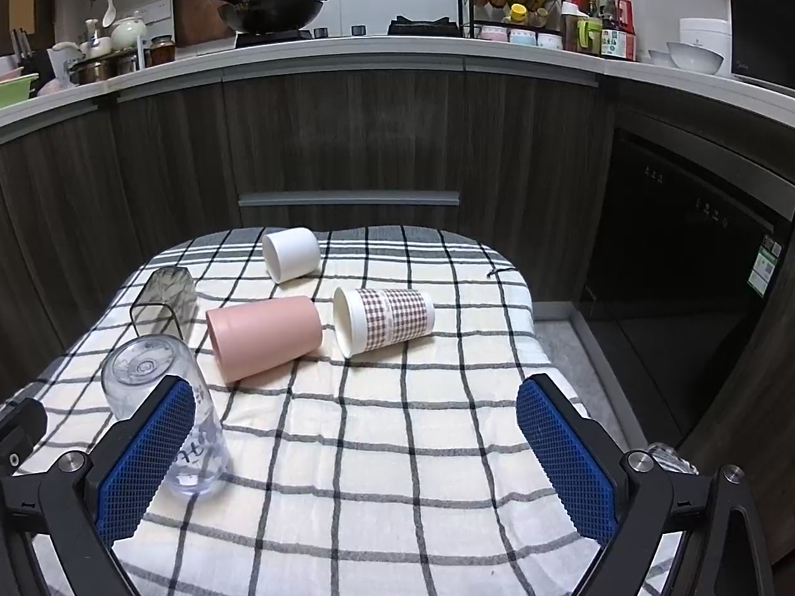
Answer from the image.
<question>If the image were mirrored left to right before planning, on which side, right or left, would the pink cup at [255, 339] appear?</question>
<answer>right</answer>
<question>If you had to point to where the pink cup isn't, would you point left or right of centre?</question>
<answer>right</answer>
